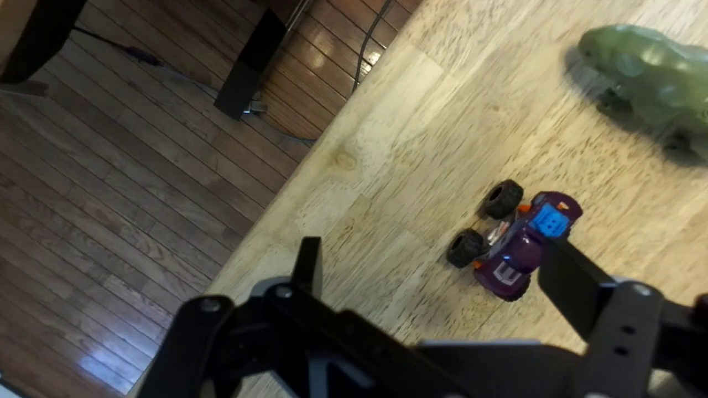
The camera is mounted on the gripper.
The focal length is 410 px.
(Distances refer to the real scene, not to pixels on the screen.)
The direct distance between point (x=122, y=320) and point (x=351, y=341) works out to 57.7in.
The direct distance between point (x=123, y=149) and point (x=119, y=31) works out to 12.8in.
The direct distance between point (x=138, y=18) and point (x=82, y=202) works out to 22.2in.
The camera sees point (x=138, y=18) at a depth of 44.0in.
